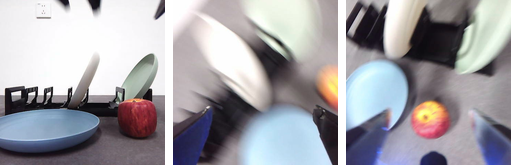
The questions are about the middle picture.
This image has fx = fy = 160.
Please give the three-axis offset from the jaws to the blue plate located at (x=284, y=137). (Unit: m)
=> Right 0.045 m, then down 0.173 m, then forward 0.172 m
